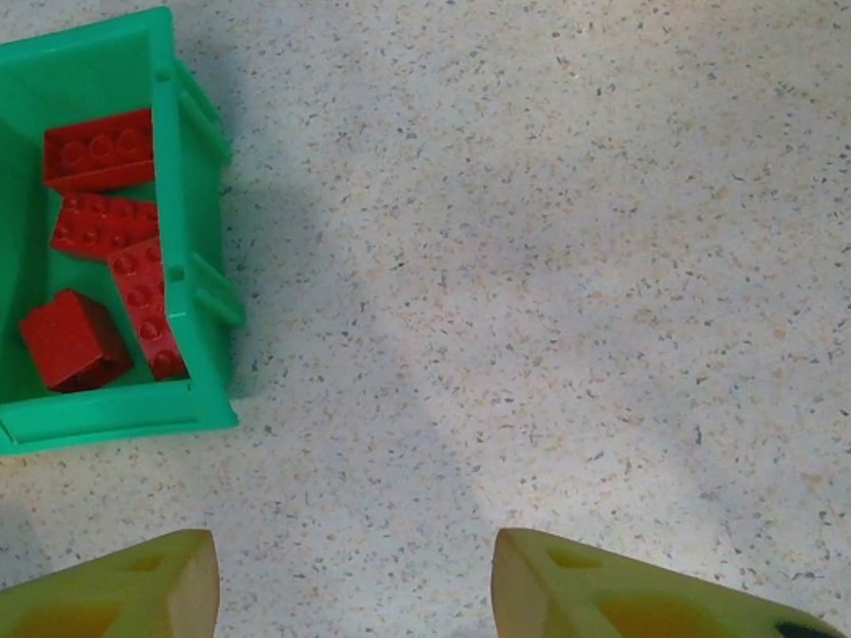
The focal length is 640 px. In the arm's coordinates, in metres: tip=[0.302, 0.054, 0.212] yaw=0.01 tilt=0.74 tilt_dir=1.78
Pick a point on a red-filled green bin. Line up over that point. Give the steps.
Red-filled green bin: at (51, 48)
Spot straight below the gripper: (431, 518)
Offset right in the picture ≈ -0.158 m
Offset up in the picture ≈ 0.206 m
Picture right, in the arm's axes = (cos(yaw), sin(yaw)) = (cos(0.01), sin(0.01)) = (1.000, 0.010)
Picture up, in the arm's axes = (-sin(yaw), cos(yaw)) = (-0.010, 1.000)
Move = offset right × picture right + offset up × picture up = -0.158 × (1.000, 0.010) + 0.206 × (-0.010, 1.000) = (-0.160, 0.204) m
Target = tip + move = (0.302, 0.054) + (-0.160, 0.204) = (0.142, 0.258) m
Distance to move = √((-0.160)² + 0.204²) = 0.259 m
Lined up before the move (within 0.02 m)? 0.259 ≥ 0.02, so no
